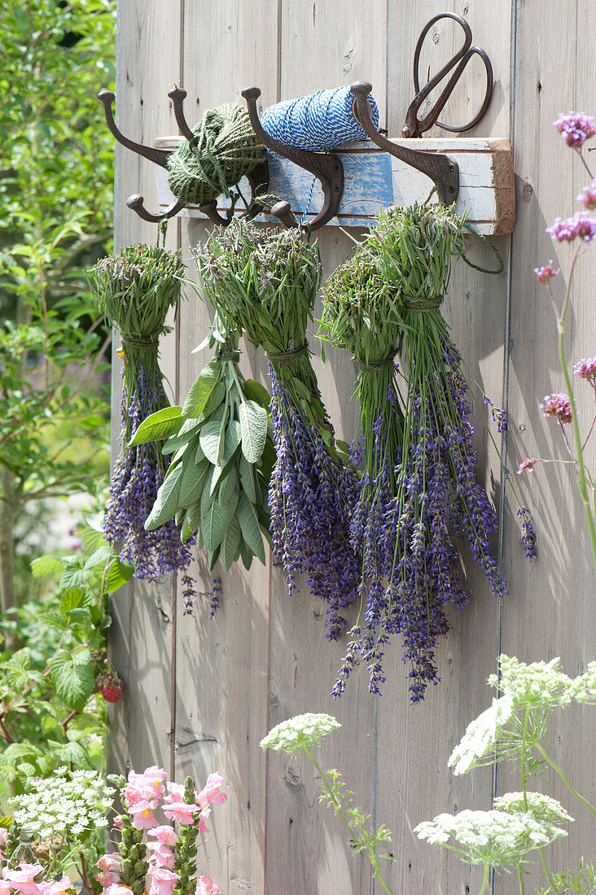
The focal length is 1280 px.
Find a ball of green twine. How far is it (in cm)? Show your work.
Location: (214, 154)
Edges: (177, 198), (247, 112)
Span in the image = sqrt((247 - 177)**2 + (198 - 112)**2) = 111 px
Physical span ~ 9.5 cm
Depth = focal length * physical span / span in the image = 1280 * 9.5 / 111 = 109.5 cm
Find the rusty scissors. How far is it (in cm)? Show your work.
Location: (440, 104)
Edges: (420, 136), (467, 23)
Span in the image = sqrt((467 - 420)**2 + (136 - 23)**2) = 122 px
Physical span ~ 9.7 cm
Depth = focal length * physical span / span in the image = 1280 * 9.7 / 122 = 101.8 cm
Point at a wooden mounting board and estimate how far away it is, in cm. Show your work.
Location: (388, 182)
Edges: (157, 182), (512, 182)
Span in the image = 512 - 157 = 355 px
Physical span ~ 28.7 cm
Depth = focal length * physical span / span in the image = 1280 * 28.7 / 355 = 103.5 cm
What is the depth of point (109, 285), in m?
1.138
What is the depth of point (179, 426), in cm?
112.9
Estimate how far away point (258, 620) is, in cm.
123.0
